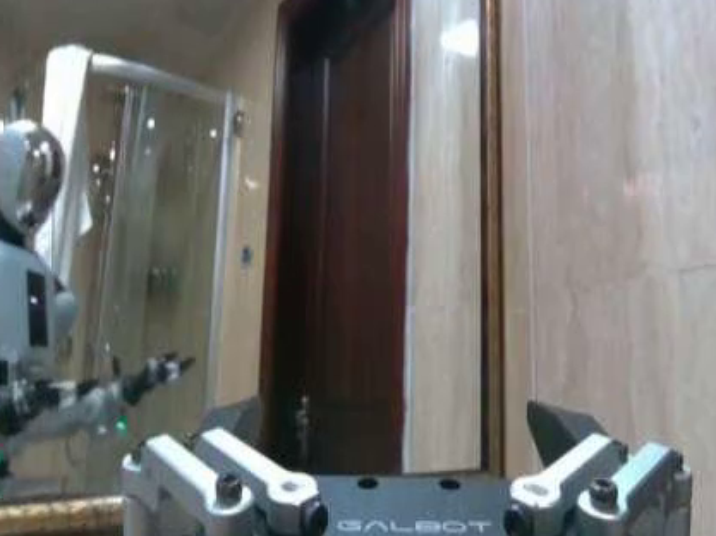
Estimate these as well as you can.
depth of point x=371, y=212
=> 144.4 cm
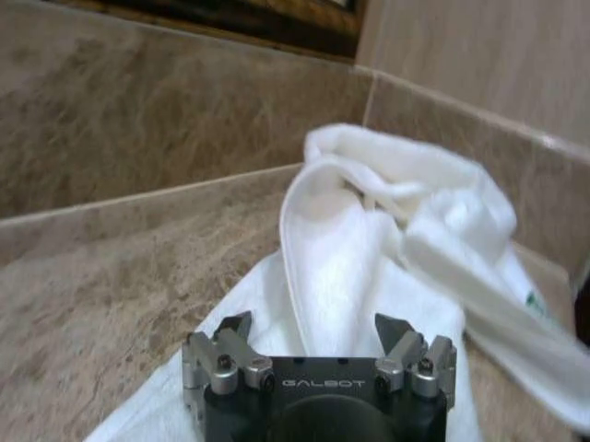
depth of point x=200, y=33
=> 28.9 cm
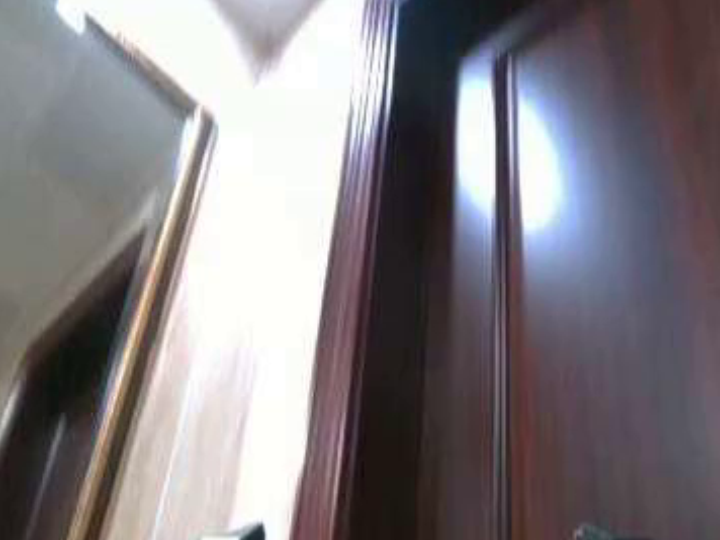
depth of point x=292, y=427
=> 84.6 cm
